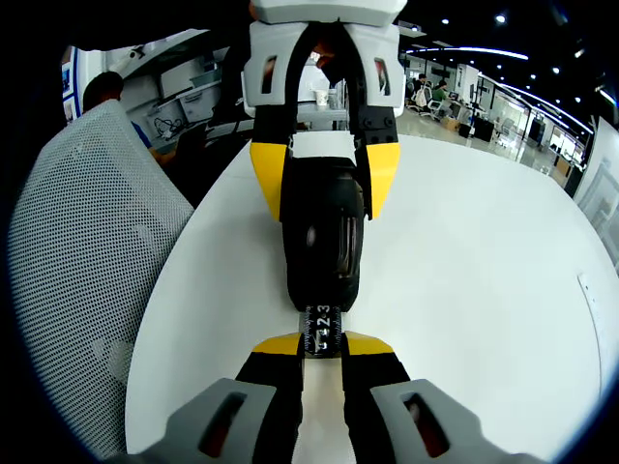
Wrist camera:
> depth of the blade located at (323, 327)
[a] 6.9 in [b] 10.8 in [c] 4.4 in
c
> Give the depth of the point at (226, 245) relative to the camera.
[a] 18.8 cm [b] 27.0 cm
a
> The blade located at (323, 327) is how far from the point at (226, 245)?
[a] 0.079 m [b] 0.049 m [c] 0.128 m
c
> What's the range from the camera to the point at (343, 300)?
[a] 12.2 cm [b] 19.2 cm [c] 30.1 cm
a
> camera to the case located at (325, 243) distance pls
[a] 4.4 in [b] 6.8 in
a
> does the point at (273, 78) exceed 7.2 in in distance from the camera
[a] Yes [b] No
b
